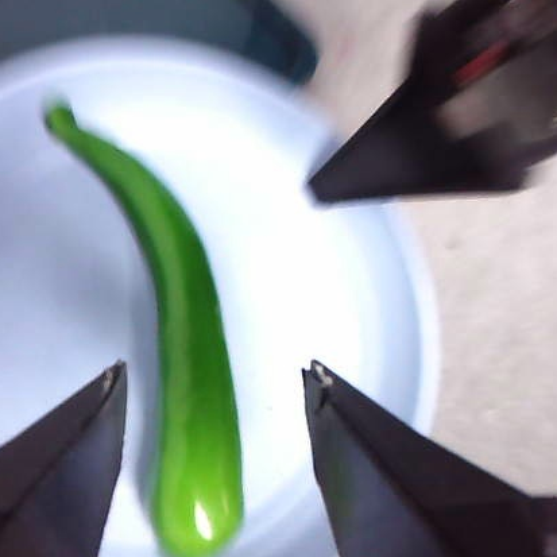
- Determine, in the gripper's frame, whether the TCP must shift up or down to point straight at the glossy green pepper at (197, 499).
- Move the gripper down.
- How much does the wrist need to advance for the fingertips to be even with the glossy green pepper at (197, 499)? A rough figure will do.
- That'd be 6cm.
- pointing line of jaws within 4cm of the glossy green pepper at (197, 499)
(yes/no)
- no
